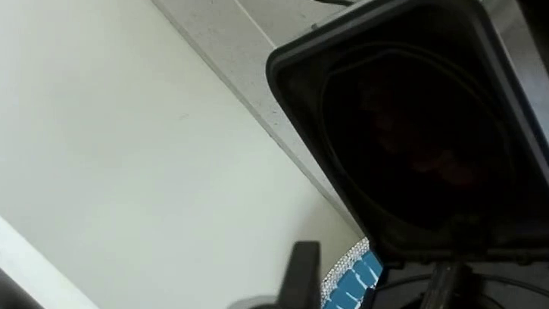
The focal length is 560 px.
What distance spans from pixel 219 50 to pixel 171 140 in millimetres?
157

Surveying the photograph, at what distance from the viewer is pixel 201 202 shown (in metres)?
0.799

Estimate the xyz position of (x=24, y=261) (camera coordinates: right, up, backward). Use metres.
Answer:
(-0.136, -0.060, -0.327)

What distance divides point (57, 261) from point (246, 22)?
0.437m

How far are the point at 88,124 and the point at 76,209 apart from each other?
0.114 meters

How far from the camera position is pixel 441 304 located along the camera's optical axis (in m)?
0.316

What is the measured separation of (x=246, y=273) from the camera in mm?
791

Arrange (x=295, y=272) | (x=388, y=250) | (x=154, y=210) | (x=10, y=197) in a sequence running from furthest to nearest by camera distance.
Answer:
(x=154, y=210) → (x=10, y=197) → (x=388, y=250) → (x=295, y=272)

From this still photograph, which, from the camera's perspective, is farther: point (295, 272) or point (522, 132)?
point (522, 132)

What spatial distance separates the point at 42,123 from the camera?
75.9 centimetres

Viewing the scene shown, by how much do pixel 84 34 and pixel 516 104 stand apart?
2.236 feet

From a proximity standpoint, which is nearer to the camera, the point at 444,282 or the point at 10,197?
the point at 444,282

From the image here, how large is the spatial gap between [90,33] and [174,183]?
230 mm

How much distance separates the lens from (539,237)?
0.295 metres

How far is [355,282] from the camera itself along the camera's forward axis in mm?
752

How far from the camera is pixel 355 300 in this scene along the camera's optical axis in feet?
2.471

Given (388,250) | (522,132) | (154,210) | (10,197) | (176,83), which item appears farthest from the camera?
(176,83)

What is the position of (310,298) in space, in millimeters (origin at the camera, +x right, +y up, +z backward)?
(8, -34, -128)

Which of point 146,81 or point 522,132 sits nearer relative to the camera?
point 522,132

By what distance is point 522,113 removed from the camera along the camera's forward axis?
0.255 meters

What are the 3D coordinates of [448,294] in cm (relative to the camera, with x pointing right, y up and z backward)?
(10.4, -8.4, -31.8)

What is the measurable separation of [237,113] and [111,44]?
0.191 metres

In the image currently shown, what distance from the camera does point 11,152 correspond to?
2.412 feet
